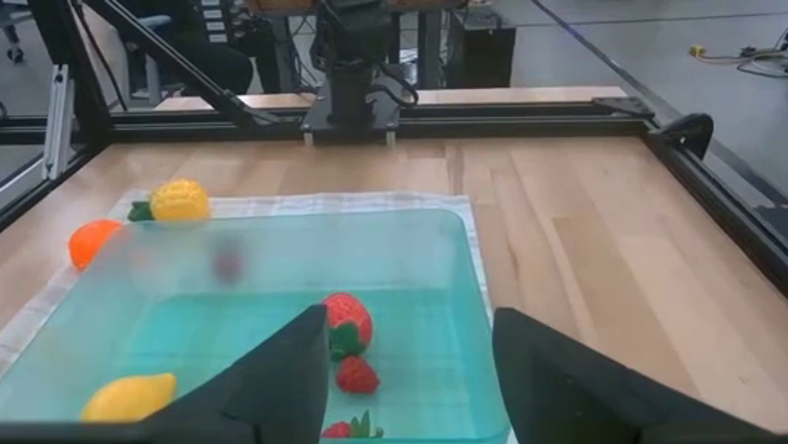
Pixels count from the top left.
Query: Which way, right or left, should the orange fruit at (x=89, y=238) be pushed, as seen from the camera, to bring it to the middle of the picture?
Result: right
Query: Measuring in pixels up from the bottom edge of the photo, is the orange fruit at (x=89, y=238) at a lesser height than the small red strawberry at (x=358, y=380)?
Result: no
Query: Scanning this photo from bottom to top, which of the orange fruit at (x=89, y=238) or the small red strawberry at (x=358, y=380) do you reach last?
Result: the orange fruit
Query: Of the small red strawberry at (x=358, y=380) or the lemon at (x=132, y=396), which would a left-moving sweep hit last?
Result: the lemon
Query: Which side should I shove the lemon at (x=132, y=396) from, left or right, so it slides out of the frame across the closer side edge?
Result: right
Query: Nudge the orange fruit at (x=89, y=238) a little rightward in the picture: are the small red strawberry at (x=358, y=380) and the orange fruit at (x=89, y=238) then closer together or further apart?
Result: closer together
